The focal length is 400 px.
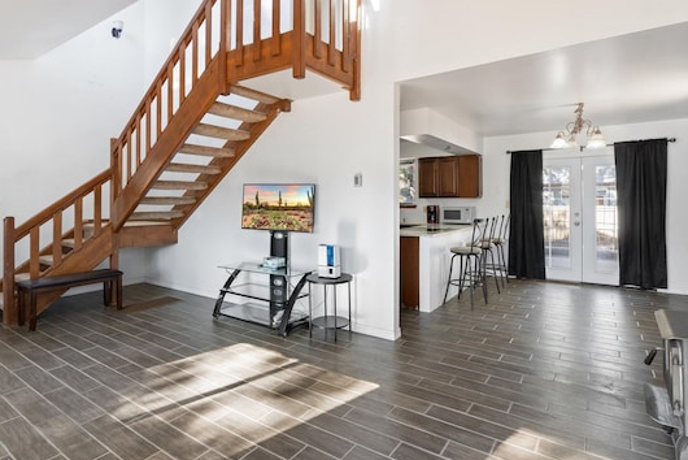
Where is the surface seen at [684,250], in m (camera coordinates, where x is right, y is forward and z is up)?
(4.74, 5.79, -0.27)

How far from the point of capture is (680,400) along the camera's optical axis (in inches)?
79.1

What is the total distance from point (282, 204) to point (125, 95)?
3.66 meters

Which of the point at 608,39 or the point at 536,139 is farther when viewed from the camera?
the point at 536,139

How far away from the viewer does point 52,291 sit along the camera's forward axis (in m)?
4.30

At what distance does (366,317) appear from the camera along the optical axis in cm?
401

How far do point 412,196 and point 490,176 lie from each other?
150cm

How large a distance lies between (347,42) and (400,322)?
115 inches

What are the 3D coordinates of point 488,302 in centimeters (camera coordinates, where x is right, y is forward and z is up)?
(189, 535, -94)

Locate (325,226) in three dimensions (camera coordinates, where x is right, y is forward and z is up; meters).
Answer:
(-0.21, 4.25, 0.04)

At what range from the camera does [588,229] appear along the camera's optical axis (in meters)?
6.48

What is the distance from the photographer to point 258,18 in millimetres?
3307

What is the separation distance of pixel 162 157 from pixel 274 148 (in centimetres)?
124

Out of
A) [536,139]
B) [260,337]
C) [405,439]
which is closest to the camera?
[405,439]

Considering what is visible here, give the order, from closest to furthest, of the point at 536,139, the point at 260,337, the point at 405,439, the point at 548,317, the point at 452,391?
1. the point at 405,439
2. the point at 452,391
3. the point at 260,337
4. the point at 548,317
5. the point at 536,139

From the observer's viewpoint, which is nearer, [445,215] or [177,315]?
[177,315]

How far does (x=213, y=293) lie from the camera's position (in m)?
5.32

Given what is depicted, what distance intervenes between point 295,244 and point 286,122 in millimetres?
1416

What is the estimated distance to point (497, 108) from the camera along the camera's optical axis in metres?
4.94

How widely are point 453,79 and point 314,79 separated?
1.30 metres

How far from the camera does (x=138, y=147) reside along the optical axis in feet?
14.8

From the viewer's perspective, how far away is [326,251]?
3.87 metres

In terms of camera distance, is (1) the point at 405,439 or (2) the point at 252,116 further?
(2) the point at 252,116
